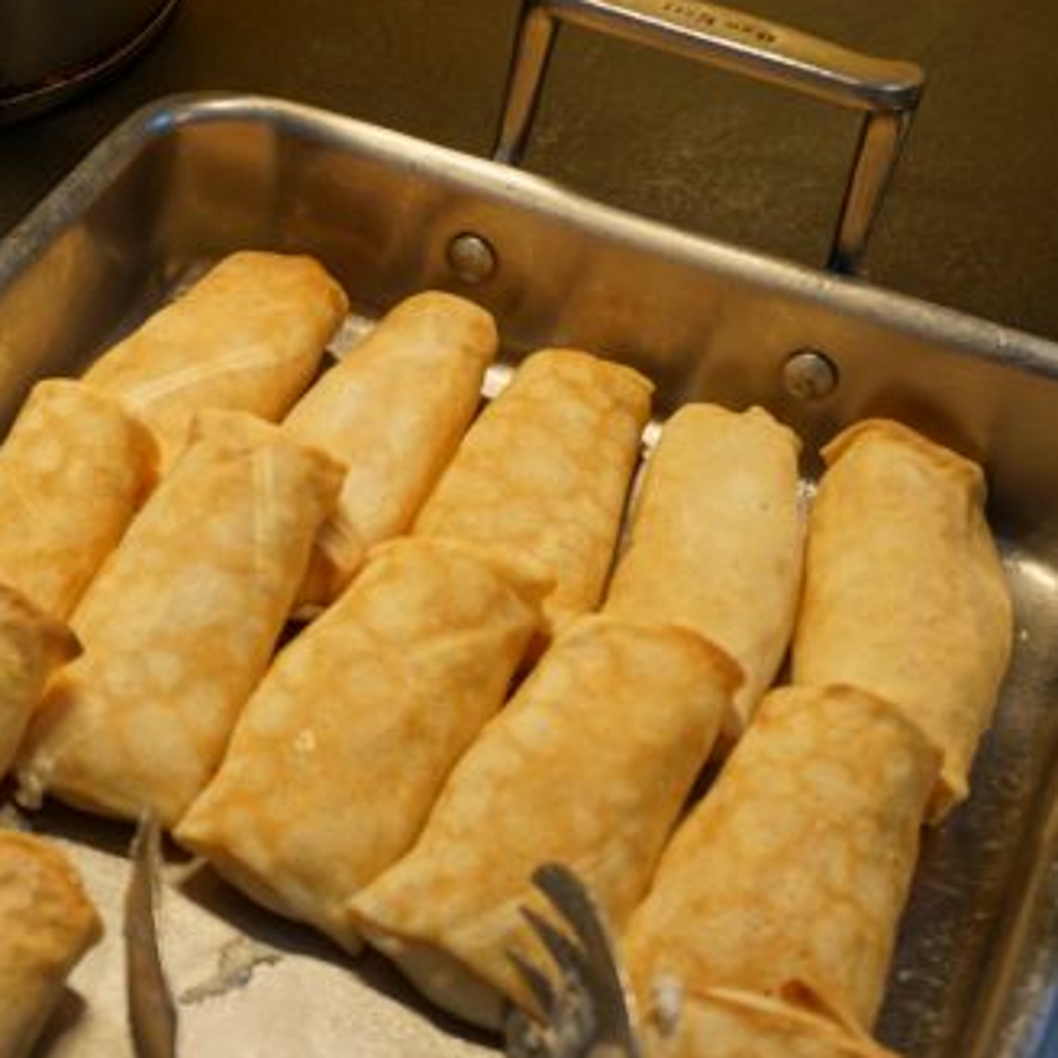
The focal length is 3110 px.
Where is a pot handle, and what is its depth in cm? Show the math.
Position in the image: (724, 53)
Endpoints: (524, 8), (904, 137)
Size in the image = sqrt((904 - 524)^2 + (137 - 8)^2) = 401 px
Actual size: about 11.5 cm
Distance from the camera = focal length * actual size / size in the image = 3110 * 11.5 / 401 = 89.2 cm
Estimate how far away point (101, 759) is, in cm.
80.3
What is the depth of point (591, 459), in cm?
88.9
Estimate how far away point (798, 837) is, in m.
0.775
